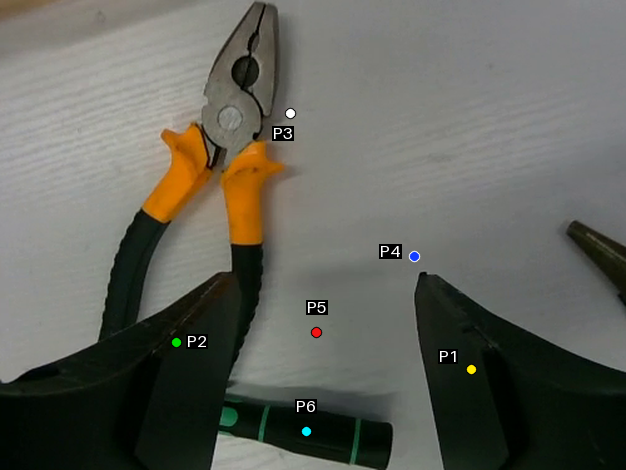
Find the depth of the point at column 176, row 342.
Approx. 94mm.
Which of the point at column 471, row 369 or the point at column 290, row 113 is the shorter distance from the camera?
The point at column 471, row 369.
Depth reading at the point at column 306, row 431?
Approx. 184mm.
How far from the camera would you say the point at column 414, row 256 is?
Approx. 186mm.
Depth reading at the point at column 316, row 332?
Approx. 192mm.
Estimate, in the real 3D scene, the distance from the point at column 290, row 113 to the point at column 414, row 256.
Approx. 71mm.
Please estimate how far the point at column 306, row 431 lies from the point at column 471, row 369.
Approx. 111mm.
